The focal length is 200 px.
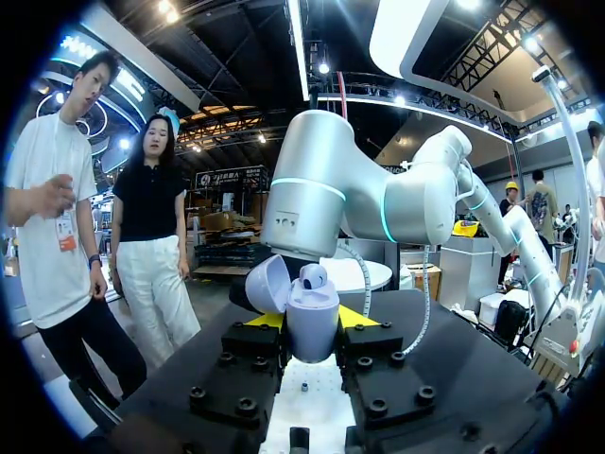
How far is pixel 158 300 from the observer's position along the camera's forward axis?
62.5 centimetres

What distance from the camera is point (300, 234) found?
0.694 feet

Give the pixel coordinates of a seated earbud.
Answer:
(312, 276)

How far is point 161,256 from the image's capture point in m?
0.64

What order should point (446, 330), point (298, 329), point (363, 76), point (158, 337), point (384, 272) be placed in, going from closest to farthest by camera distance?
1. point (298, 329)
2. point (446, 330)
3. point (158, 337)
4. point (384, 272)
5. point (363, 76)

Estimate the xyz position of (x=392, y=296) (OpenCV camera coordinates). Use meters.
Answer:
(0.288, 0.231, 0.640)

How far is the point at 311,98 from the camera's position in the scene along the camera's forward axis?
2.74m

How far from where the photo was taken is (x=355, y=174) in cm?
24.2

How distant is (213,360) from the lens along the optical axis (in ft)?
0.91

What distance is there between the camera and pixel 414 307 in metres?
0.52

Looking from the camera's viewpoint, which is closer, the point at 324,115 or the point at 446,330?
the point at 324,115

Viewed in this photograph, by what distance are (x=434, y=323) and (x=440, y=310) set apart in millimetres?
89

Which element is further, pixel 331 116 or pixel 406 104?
pixel 406 104

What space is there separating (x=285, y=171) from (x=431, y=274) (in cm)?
228.7

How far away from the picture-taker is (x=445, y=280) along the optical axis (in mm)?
1845

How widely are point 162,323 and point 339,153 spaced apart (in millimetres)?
970

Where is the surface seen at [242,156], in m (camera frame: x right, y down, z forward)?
(-2.336, -2.532, 6.125)

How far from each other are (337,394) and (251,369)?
0.24 metres
